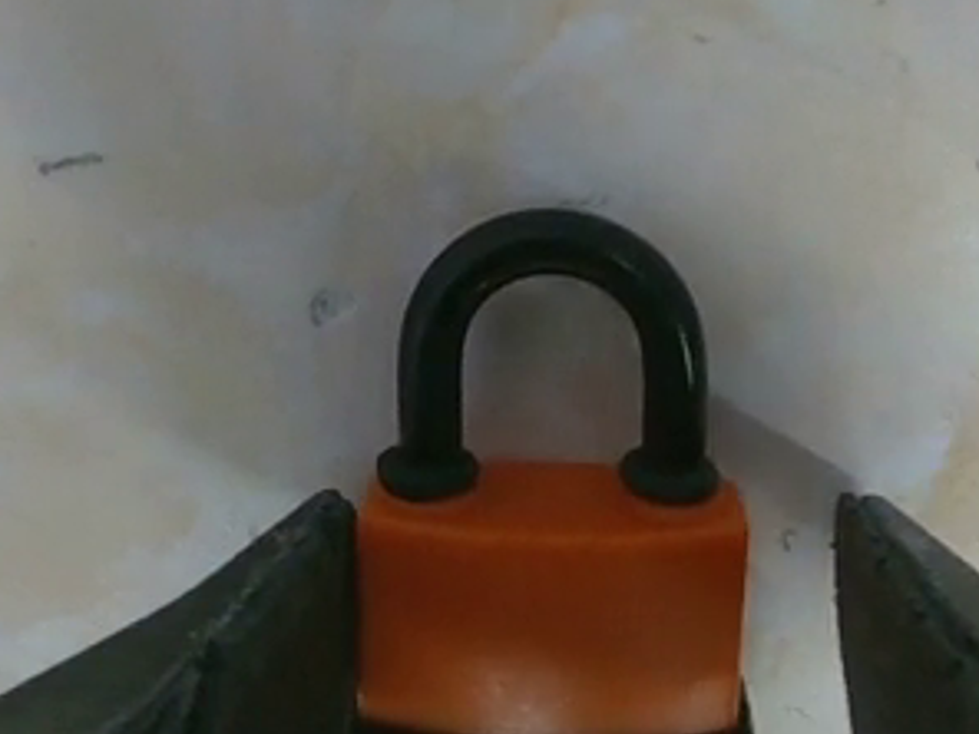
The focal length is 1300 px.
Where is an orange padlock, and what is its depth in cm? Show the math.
Pixel: (553, 702)
Edge pixels: (358, 540), (745, 540)
Apparent size = 745 - 358 = 387 px
Physical size ≈ 4.0 cm
Depth = focal length · physical size / apparent size = 1300 · 4.0 / 387 = 13.4 cm
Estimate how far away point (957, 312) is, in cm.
14.0
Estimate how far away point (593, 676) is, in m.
0.132
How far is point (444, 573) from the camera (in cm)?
13.1
